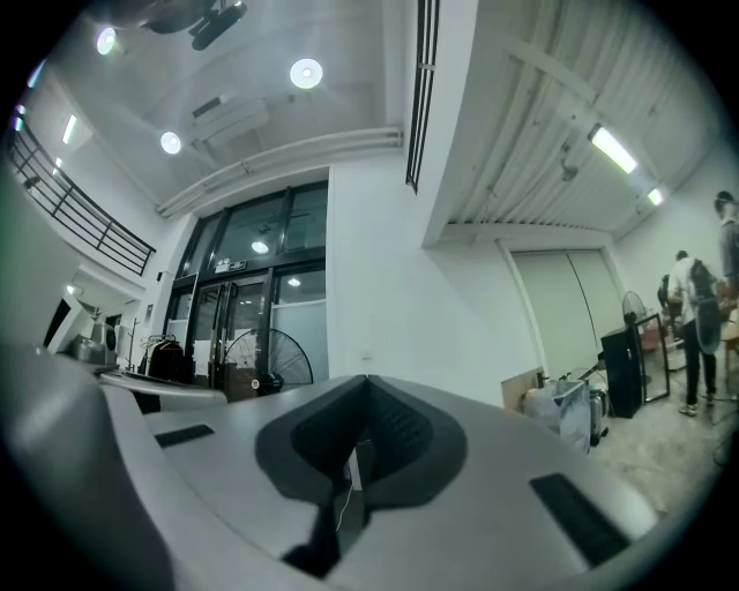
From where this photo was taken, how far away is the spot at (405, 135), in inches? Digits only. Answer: 96.2
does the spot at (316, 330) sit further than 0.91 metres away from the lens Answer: yep
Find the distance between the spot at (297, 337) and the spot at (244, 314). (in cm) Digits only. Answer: 97.4
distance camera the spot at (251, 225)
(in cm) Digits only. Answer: 299.8
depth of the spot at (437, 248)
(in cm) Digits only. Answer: 201.1
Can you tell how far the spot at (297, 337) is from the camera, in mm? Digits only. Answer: 2060
